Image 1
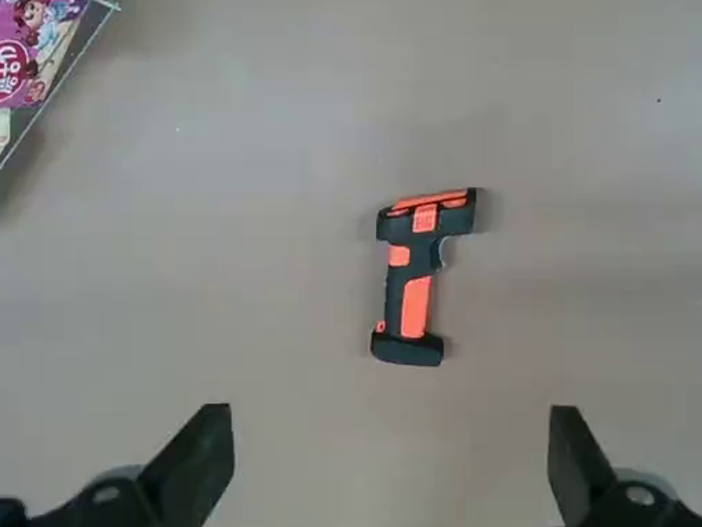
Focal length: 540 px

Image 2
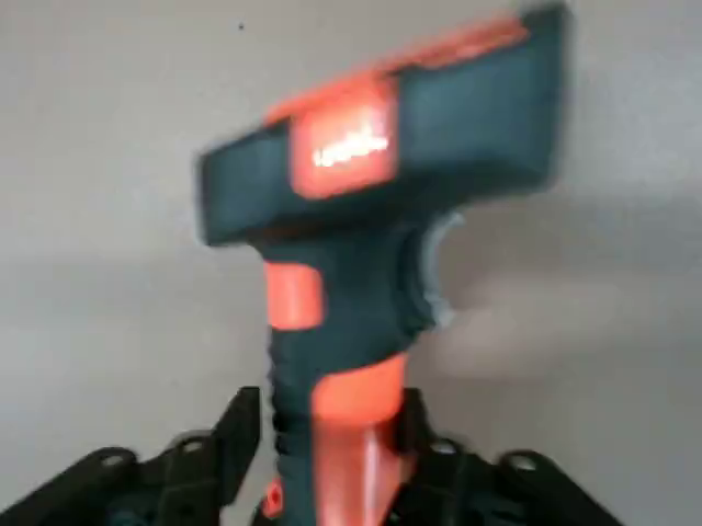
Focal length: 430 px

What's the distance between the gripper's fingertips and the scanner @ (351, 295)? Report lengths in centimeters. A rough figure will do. 5
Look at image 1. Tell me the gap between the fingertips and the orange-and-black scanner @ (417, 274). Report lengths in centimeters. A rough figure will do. 39
